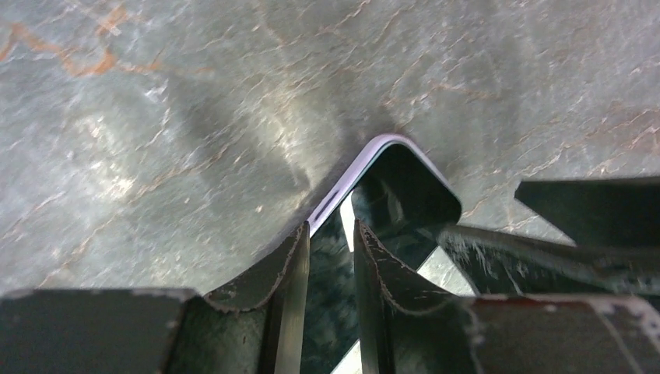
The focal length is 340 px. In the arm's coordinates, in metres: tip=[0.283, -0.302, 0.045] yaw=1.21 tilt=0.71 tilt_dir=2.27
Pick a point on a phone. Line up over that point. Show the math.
Phone: pixel (391, 191)
Spot straight below the gripper: (306, 206)
Offset right in the image ≈ 0.050 m
Offset up in the image ≈ 0.004 m
Image right, in the arm's axes = (cos(yaw), sin(yaw)) = (cos(1.21), sin(1.21)) = (0.353, 0.936)
Image up, in the arm's axes = (-sin(yaw), cos(yaw)) = (-0.936, 0.353)
Move = offset right * image right + offset up * image up = 0.050 * (0.353, 0.936) + 0.004 * (-0.936, 0.353) = (0.014, 0.048) m
New position = tip + move = (0.283, -0.302) + (0.014, 0.048) = (0.297, -0.254) m
Length of the move = sqrt(0.014^2 + 0.048^2) = 0.050 m
Already lined up (within 0.02 m)? 0.050 >= 0.02, so no
